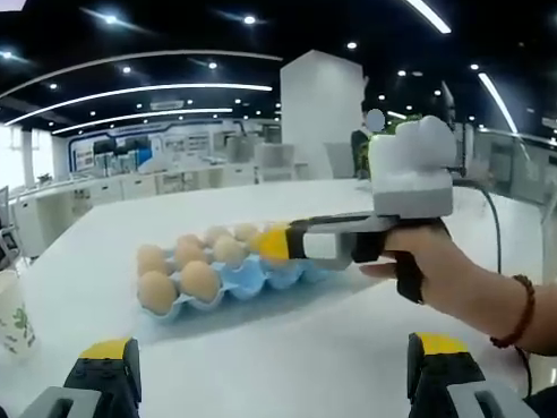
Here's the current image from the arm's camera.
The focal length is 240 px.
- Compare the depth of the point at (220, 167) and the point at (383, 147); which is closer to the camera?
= point at (383, 147)
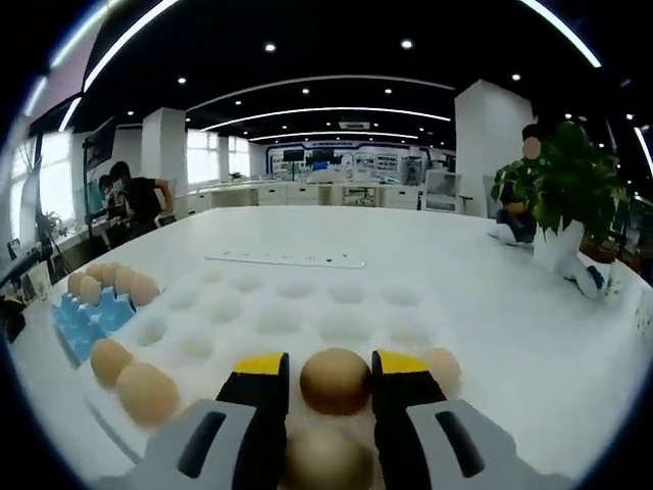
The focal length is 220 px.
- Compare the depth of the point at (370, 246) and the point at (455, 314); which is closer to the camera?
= point at (455, 314)
